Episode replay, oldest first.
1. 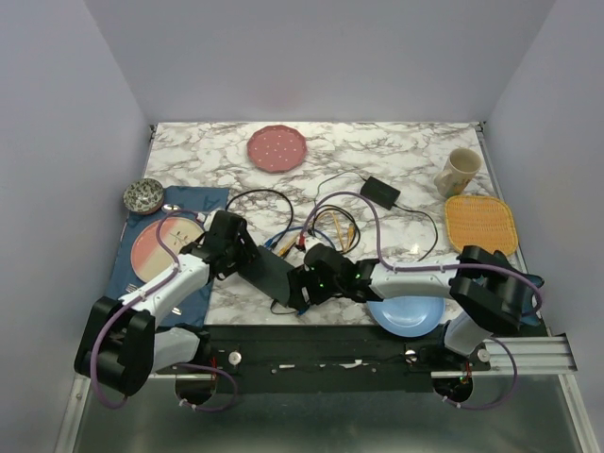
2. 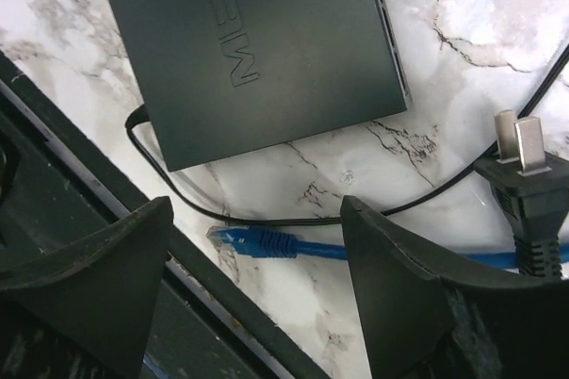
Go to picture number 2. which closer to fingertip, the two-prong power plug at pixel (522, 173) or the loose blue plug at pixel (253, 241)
the loose blue plug
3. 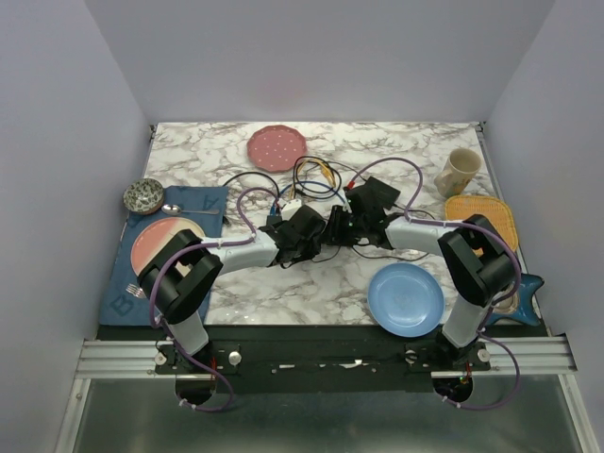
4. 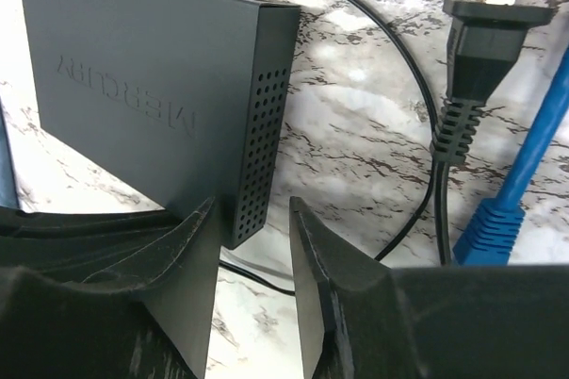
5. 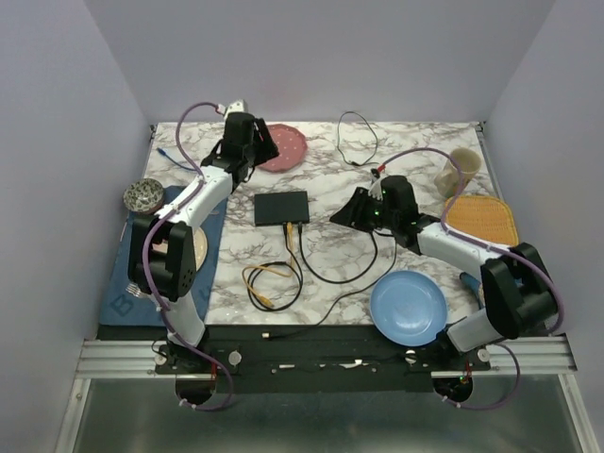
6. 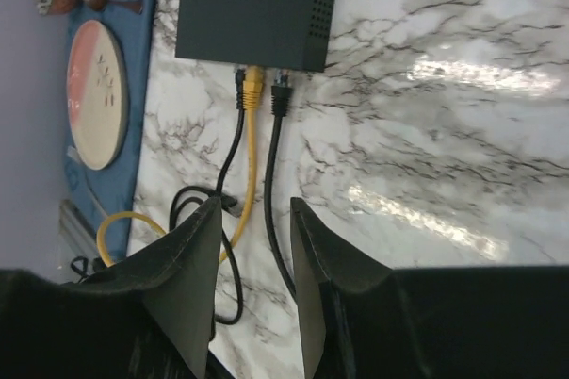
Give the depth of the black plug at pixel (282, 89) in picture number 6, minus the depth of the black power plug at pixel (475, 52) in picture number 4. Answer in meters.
0.181 m
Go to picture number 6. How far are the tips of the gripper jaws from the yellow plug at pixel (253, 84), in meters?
around 0.155 m
